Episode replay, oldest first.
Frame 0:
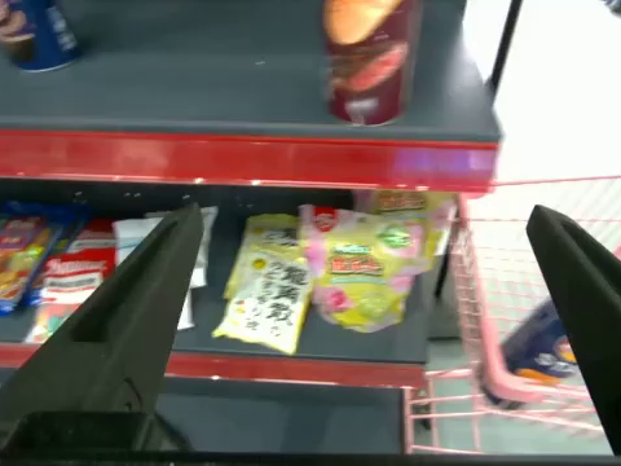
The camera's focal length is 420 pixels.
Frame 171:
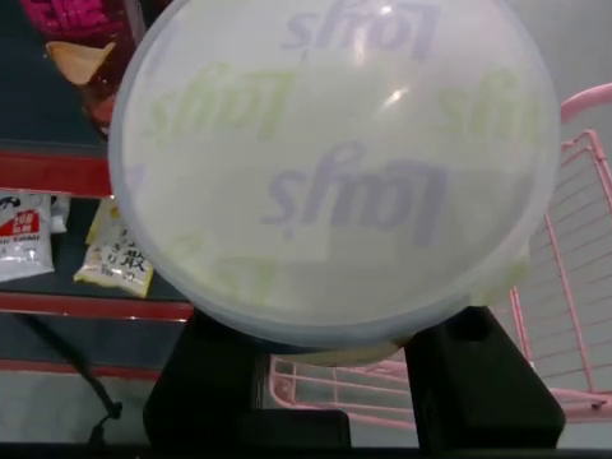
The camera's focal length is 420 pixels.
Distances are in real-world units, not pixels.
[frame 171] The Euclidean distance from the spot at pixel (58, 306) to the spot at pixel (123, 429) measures fifty centimetres.
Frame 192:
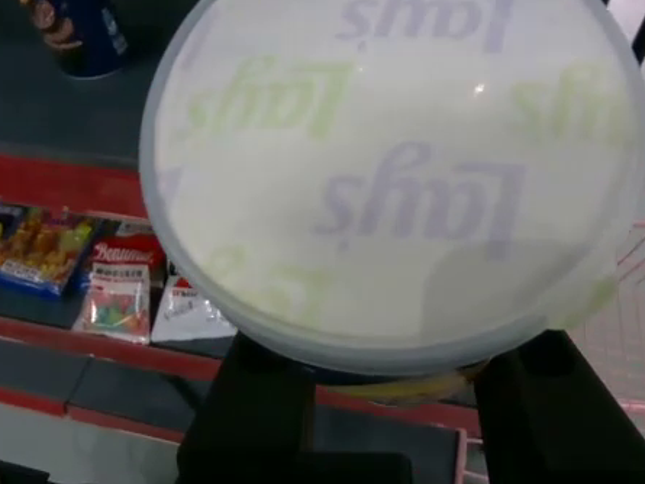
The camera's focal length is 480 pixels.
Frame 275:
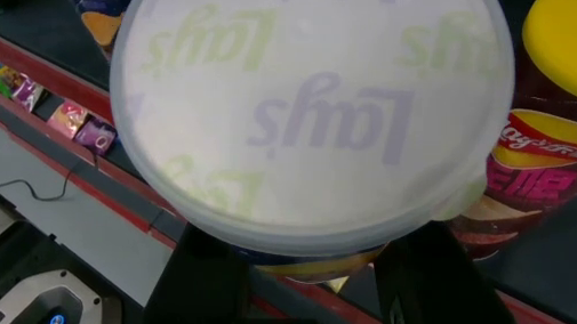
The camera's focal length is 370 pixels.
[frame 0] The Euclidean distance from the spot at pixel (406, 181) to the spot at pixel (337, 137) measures seven centimetres.
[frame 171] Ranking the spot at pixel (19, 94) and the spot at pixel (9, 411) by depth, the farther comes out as the spot at pixel (9, 411).
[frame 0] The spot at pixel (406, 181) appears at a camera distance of thirty-four centimetres.
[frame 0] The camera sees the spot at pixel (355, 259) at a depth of sixty-one centimetres.
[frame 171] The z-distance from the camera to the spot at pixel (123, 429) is one hundred seven centimetres.
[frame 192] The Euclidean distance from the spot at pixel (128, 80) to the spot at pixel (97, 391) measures ninety-four centimetres.
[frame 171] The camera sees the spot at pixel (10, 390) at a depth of one hundred seven centimetres.
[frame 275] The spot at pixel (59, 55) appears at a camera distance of fifty centimetres.
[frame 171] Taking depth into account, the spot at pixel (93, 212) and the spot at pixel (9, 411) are sixty-six centimetres apart.
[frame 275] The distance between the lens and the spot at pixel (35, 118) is one hundred one centimetres.
